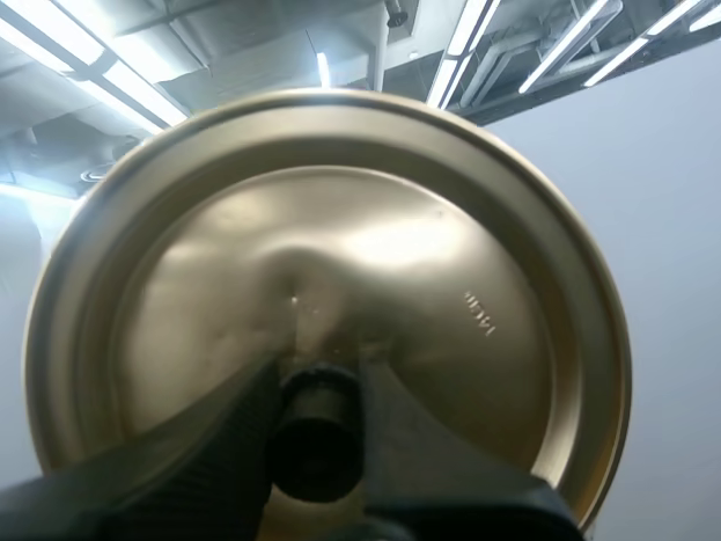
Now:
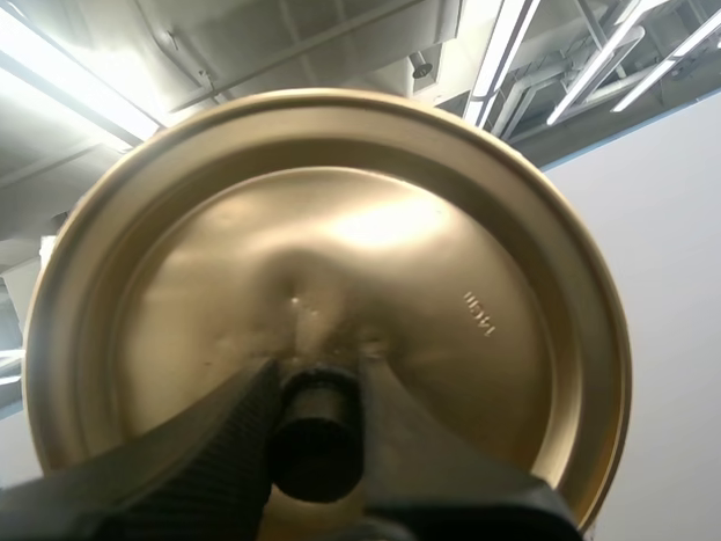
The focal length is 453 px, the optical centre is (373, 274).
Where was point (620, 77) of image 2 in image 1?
[594, 51]
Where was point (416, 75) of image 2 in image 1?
[390, 24]
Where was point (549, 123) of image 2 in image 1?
[520, 92]
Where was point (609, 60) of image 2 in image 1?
[585, 32]
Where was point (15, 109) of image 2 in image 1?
out of view
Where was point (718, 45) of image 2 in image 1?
[689, 29]
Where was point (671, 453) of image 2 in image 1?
hidden
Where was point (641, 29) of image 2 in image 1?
[619, 2]
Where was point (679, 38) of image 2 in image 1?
[654, 18]
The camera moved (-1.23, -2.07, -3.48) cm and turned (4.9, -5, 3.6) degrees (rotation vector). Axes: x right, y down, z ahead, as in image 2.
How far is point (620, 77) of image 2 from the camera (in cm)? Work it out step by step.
Same point in image 1: (594, 51)
Lens distortion: small
Without the rotation = (594, 51) rotated by (-4.9, 5, -3.6) degrees = (622, 74)
Disparity in y = 74 - 77 = -3 px, too small to triangulate
Depth by eye: about 448.0 cm
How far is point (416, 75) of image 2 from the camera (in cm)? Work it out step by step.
Same point in image 1: (390, 24)
Lens distortion: small
Without the rotation = (390, 24) rotated by (-4.9, 5, -3.6) degrees = (414, 69)
Disparity in y = 69 - 75 = -6 px, too small to triangulate
Depth by eye: about 273.1 cm
